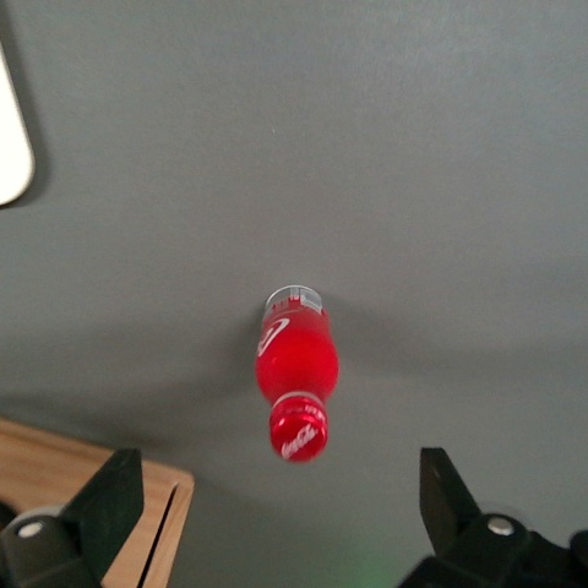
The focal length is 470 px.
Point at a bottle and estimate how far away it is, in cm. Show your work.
Position in the image: (295, 349)
Edges: (256, 373), (337, 373)
Size in the image = 337 - 256 = 81 px
True size ≈ 4.7 cm
Depth = focal length · true size / size in the image = 470 · 4.7 / 81 = 27.3 cm
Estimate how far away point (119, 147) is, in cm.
34.8
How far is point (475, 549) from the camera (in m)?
0.088
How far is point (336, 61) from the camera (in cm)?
34.0
